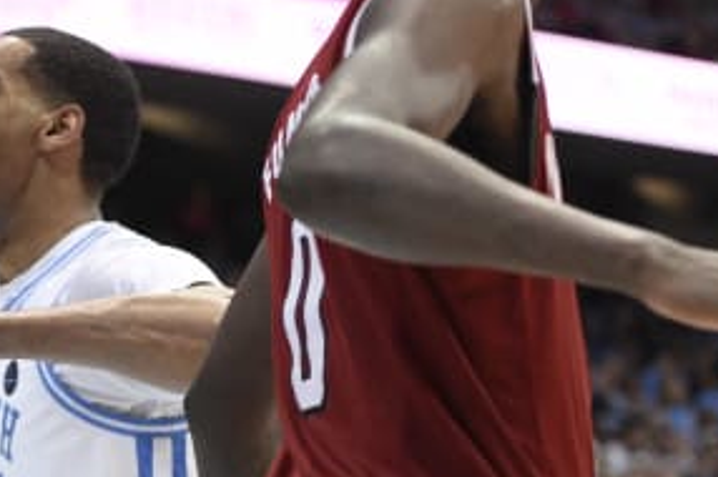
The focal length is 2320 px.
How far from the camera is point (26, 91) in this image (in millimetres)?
3748

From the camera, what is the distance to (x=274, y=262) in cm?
248

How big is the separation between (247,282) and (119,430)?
0.96 m

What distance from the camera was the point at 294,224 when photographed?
7.99 feet

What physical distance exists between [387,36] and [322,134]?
0.55ft

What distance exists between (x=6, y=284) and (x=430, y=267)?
5.30 feet

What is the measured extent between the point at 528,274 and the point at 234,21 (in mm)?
14215

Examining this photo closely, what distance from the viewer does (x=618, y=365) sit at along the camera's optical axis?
17.7 m

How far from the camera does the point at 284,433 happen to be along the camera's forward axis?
2.45 metres

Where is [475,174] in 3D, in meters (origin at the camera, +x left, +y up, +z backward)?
(-0.10, 0.05, -1.99)

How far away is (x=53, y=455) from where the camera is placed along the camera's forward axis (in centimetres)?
351

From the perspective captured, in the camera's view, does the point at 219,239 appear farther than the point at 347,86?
Yes

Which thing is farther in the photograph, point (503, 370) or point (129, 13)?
point (129, 13)

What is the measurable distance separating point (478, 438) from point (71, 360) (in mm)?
1048

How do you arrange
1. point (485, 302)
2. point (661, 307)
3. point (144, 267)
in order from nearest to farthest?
point (661, 307) → point (485, 302) → point (144, 267)

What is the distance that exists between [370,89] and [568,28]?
16.7 m

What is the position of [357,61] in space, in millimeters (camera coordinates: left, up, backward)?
(1, 162, -2129)

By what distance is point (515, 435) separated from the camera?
7.52 feet

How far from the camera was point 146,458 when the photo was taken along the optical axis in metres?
3.51

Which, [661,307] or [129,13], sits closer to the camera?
[661,307]

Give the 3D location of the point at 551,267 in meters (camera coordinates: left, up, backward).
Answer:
(-0.16, -0.02, -1.96)

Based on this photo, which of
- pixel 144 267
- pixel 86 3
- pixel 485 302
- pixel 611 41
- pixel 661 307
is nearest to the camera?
pixel 661 307

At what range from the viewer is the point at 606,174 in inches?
832
